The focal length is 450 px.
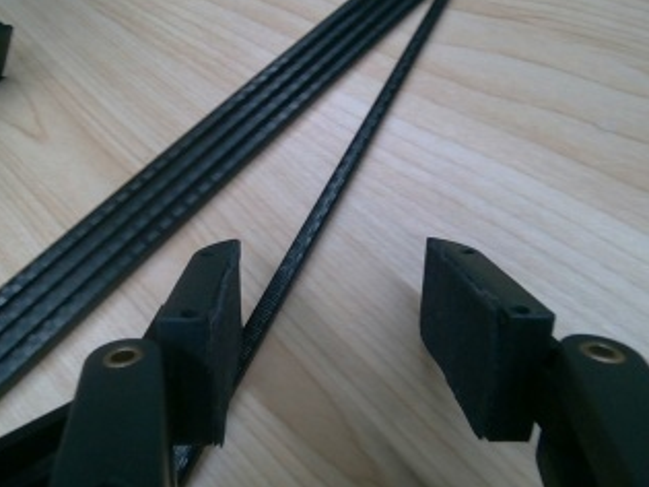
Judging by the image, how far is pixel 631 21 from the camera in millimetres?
147

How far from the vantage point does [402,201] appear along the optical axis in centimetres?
12.5

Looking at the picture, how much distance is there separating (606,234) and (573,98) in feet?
0.145

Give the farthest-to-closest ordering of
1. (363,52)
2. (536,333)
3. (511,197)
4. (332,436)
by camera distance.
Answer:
(363,52)
(511,197)
(332,436)
(536,333)

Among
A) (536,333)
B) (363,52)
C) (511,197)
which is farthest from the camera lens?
(363,52)

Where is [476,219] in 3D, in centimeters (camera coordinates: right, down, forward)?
(4.0, -0.6, 12.2)

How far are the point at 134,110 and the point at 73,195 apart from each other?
0.114 feet

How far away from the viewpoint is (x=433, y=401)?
0.342 ft

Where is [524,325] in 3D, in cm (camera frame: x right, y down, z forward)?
(2.9, 1.2, 6.6)

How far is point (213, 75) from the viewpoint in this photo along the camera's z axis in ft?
0.484

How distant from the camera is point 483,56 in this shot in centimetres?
14.5

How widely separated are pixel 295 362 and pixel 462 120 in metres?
0.085

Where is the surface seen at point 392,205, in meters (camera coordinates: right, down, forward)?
(0.018, -0.011, 0.125)

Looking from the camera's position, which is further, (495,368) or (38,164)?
(38,164)

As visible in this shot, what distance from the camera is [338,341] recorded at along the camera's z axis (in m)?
0.111

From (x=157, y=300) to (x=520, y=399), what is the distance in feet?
0.288

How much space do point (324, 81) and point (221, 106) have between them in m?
0.033

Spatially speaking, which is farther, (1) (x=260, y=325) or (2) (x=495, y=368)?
(1) (x=260, y=325)

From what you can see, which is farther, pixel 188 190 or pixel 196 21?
pixel 196 21

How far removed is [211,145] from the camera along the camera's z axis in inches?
5.20

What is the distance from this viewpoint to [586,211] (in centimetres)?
12.1

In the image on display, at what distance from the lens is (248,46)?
152 mm

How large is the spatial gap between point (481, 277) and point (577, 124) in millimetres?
83
